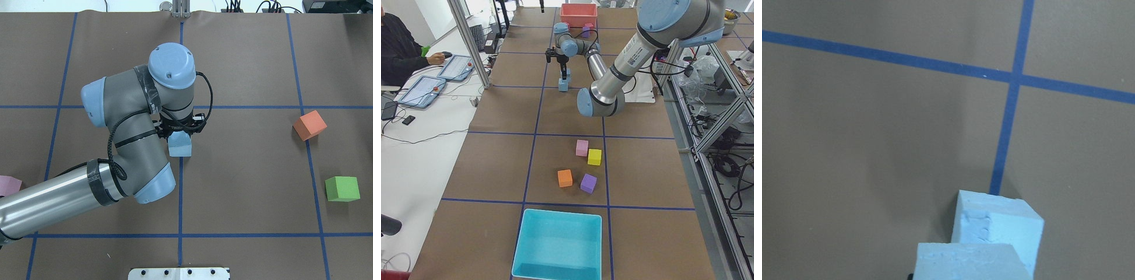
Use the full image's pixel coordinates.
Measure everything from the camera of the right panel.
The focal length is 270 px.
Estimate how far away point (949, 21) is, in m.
0.244
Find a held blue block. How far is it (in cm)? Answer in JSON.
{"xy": [966, 263], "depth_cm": 13.9}
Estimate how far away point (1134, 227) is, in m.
0.258
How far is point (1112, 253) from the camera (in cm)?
26.0
